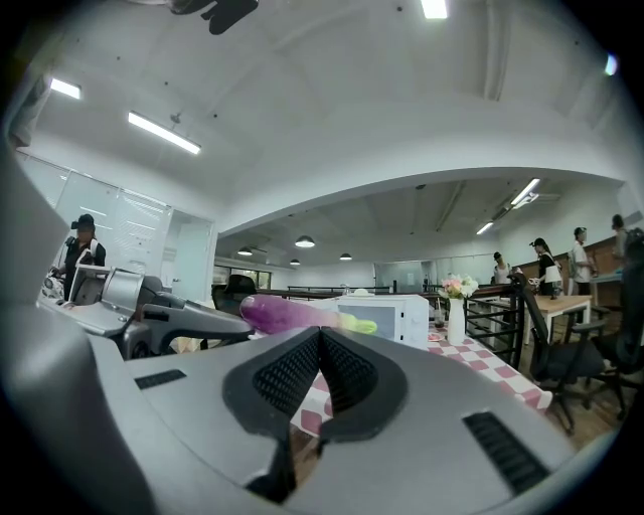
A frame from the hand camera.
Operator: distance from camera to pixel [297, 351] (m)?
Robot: ~0.080 m
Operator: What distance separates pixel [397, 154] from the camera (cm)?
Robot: ~145.3 cm
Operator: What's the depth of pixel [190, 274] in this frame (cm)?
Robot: ~252.7 cm
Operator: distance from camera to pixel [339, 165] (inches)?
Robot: ~70.7 in
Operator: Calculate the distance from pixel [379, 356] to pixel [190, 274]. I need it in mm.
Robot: ~3731 mm
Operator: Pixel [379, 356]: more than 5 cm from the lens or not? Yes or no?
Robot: yes
